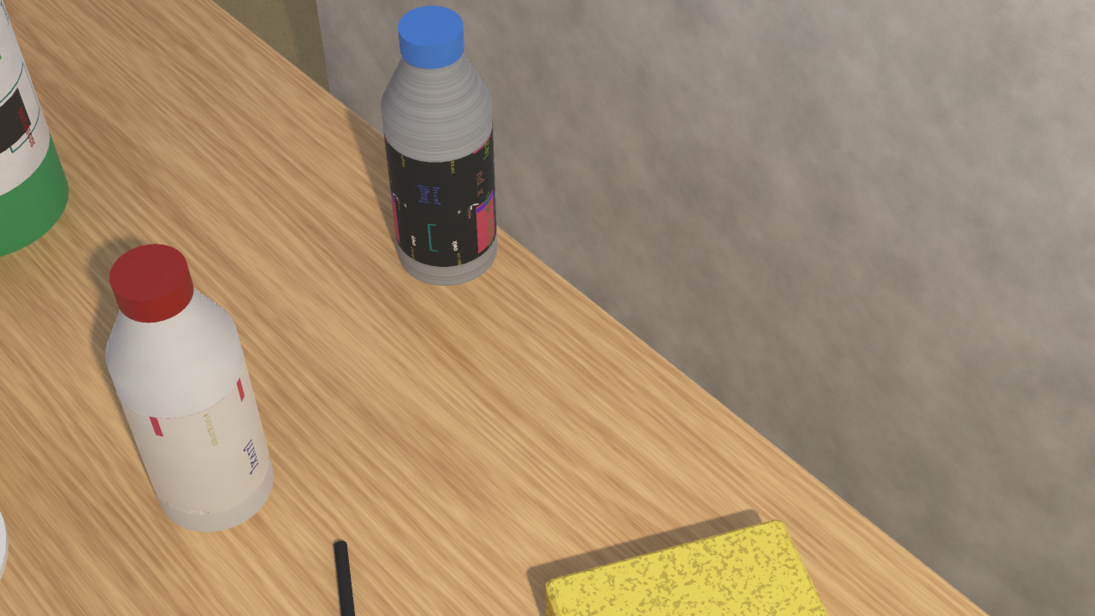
camera-to-bottle at [440, 152] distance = 66.3 cm.
distant one of the point at [625, 606], the point at [951, 393] = The point at [951, 393].
the point at [364, 14] depth value = 137.4 cm.
the point at [504, 222] depth estimate = 138.5 cm.
the point at [190, 359] range from camera = 55.6 cm.
point-to-point distance the bottle at [440, 152]–the point at [415, 14] = 6.6 cm.
